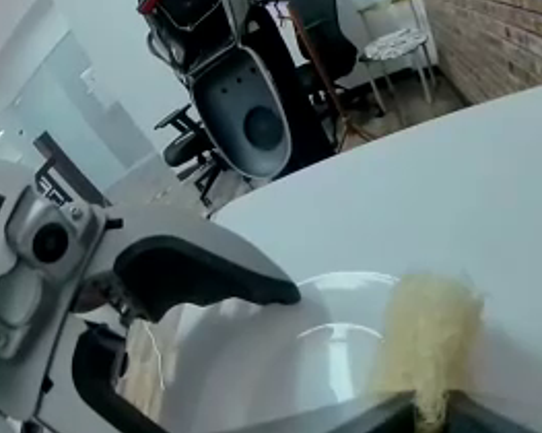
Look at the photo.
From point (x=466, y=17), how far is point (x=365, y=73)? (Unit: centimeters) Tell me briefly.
Roughly 130.0cm in a straight line.
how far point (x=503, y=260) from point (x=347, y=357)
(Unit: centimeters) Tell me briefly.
About 9.7cm.
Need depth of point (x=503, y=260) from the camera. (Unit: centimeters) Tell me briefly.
Roughly 12.6cm from the viewpoint.
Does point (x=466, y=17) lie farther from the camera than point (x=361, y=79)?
No
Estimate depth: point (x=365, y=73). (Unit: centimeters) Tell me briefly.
Maybe 226.8cm.
